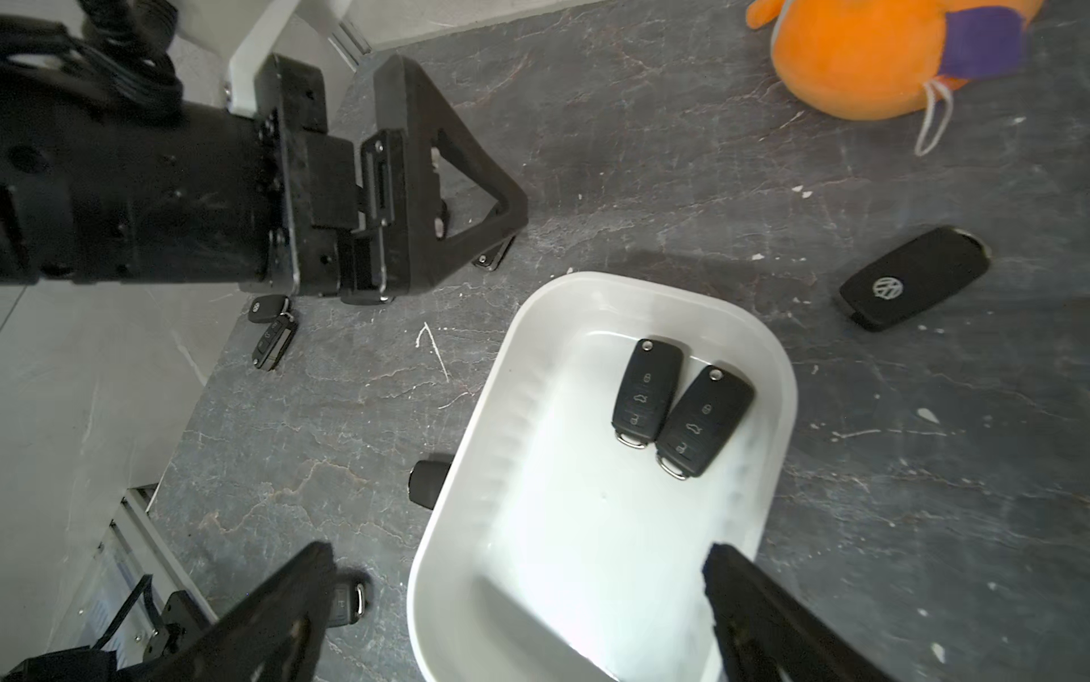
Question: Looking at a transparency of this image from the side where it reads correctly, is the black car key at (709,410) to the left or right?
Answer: right

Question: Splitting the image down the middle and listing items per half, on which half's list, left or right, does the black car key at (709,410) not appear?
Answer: left

